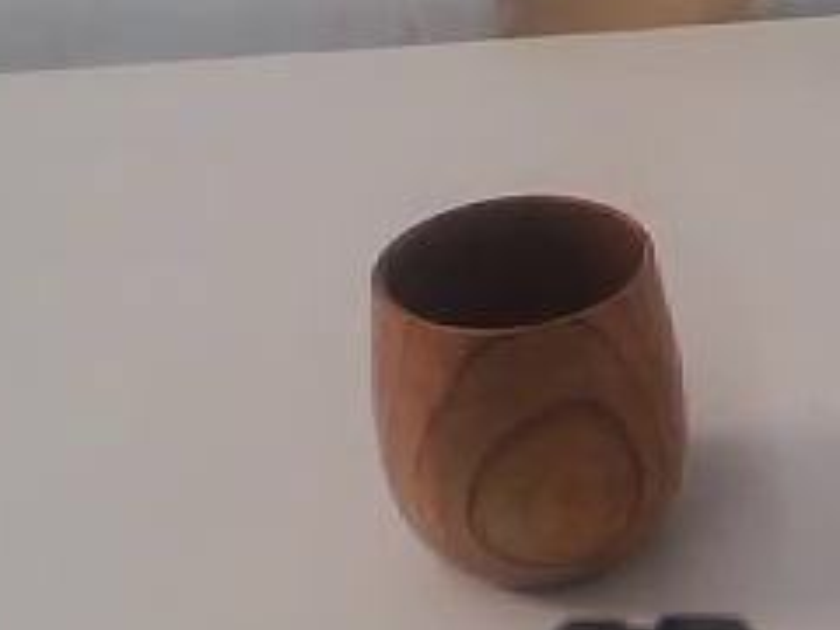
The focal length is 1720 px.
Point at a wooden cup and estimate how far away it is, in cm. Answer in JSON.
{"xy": [523, 330], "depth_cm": 36.9}
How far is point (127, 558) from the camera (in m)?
0.431
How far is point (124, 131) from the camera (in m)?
0.660
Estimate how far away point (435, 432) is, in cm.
38.1
